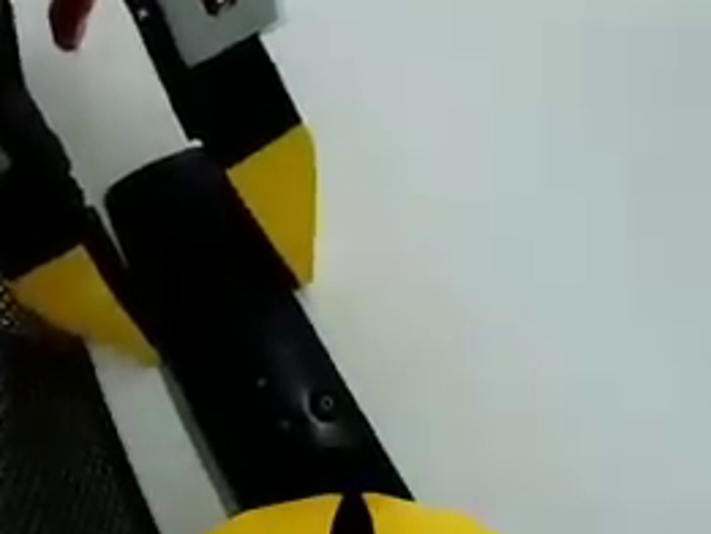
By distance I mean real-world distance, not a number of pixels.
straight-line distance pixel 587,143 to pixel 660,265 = 5 cm.
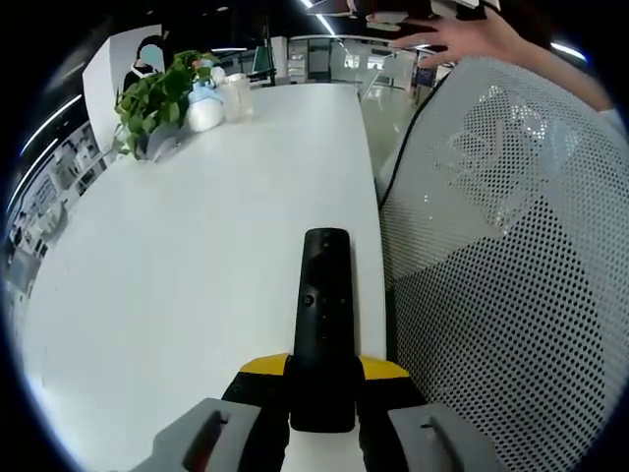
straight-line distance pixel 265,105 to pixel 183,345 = 71 cm.
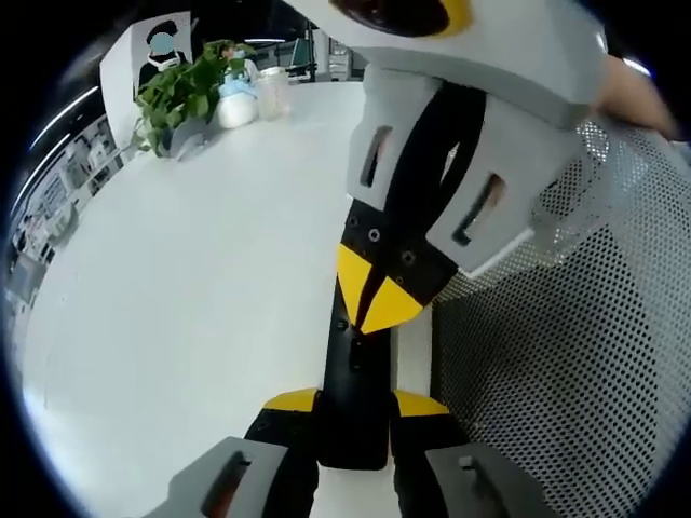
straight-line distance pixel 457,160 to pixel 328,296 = 14 cm.
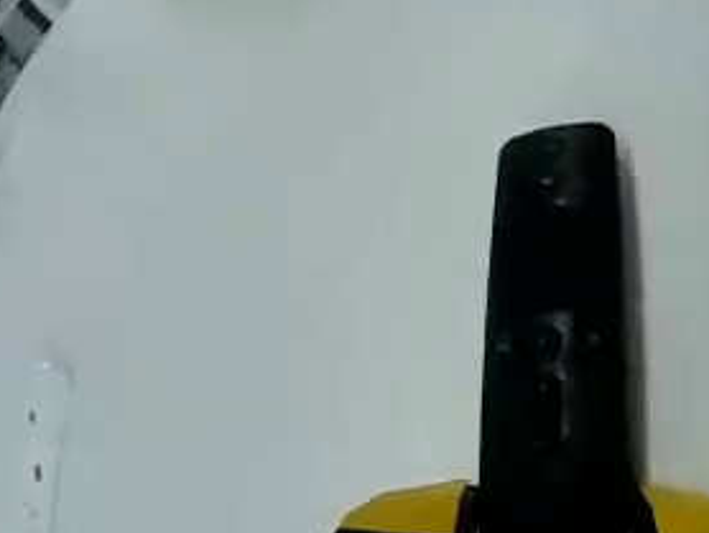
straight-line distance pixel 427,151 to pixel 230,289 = 10 cm.
